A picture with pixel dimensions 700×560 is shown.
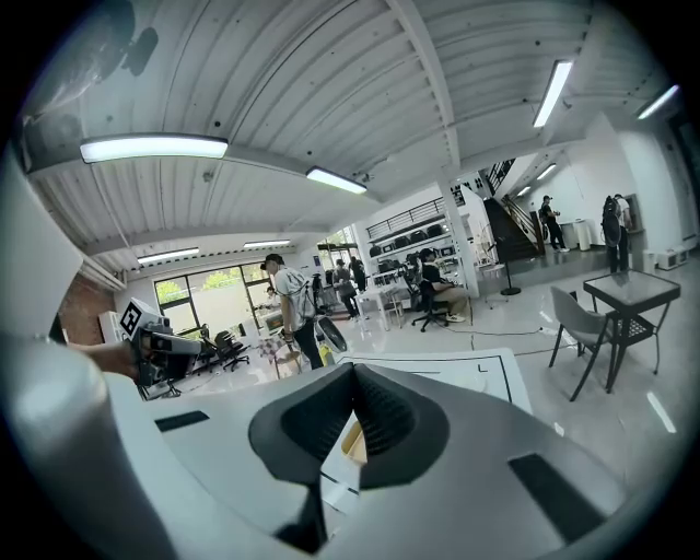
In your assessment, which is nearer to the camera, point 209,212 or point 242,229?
point 209,212

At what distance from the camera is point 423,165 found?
9.492 feet

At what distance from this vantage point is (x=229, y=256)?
13.848 ft

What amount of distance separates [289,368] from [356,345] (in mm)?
1219

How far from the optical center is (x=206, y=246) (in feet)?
10.735

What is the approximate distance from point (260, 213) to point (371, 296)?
9.162 feet

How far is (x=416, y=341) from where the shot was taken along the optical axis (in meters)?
2.342

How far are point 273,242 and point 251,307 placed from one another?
2.143 meters

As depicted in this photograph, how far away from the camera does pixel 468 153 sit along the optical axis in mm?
2527

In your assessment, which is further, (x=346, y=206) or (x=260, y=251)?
(x=260, y=251)

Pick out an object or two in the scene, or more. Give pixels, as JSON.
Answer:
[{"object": "tray", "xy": [351, 441]}]

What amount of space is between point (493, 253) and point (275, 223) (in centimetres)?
661.9

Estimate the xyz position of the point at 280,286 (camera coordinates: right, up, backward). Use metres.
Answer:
(-0.745, -0.040, -1.634)

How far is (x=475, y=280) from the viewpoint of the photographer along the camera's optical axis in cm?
312.2

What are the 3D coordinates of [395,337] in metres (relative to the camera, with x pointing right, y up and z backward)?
(0.740, -0.953, -2.719)

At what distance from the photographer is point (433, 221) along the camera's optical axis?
3.242 m

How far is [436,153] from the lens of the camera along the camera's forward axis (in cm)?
249.5

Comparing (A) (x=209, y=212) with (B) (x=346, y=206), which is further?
(B) (x=346, y=206)
